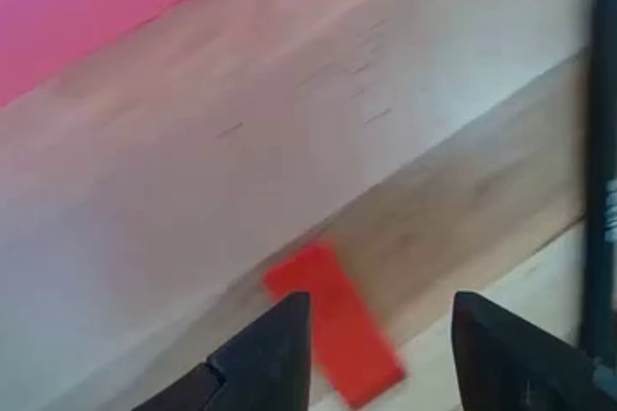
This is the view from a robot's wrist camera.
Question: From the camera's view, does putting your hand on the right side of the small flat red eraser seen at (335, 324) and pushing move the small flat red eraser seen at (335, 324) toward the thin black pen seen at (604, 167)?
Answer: no

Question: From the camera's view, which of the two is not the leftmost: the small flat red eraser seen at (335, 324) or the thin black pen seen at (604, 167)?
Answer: the thin black pen

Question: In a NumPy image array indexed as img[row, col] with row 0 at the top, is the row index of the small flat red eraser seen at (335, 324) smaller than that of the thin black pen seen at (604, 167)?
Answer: no

